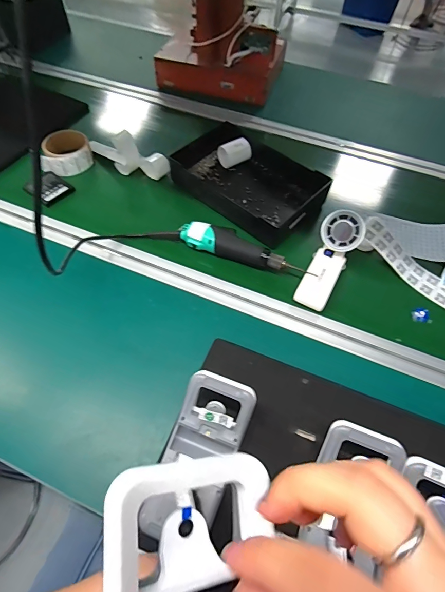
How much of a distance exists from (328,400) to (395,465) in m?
0.107

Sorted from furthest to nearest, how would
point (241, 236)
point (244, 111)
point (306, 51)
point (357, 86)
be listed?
point (306, 51)
point (357, 86)
point (244, 111)
point (241, 236)

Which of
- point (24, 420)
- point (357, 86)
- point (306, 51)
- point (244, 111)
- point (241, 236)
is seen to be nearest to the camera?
point (241, 236)

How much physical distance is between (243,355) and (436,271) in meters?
0.358

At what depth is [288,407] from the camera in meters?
0.451

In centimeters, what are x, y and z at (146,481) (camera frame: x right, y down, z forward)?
(-3.2, 7.9, 14.9)

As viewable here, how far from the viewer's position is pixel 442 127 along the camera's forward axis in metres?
1.306

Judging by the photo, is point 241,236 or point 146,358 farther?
point 146,358

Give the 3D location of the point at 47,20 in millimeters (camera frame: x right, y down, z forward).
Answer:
(-453, -713, 907)

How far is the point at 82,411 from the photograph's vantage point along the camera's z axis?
0.679 metres

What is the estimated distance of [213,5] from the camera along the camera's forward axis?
714 mm

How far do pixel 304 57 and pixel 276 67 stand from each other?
1907 mm

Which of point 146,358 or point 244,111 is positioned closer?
point 146,358

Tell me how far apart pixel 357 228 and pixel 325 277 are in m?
0.085

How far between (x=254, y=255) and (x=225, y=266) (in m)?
0.059

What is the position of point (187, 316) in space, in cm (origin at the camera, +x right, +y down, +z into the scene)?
(-6.8, 3.9, 68.1)

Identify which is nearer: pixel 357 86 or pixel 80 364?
pixel 80 364

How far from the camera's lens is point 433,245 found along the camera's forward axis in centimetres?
58.7

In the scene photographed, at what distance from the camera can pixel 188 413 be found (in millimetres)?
396

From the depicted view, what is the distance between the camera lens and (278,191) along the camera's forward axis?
26.05 inches

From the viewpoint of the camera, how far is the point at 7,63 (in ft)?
2.952

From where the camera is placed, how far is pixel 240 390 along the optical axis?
38.5 cm

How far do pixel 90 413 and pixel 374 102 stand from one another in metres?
1.400
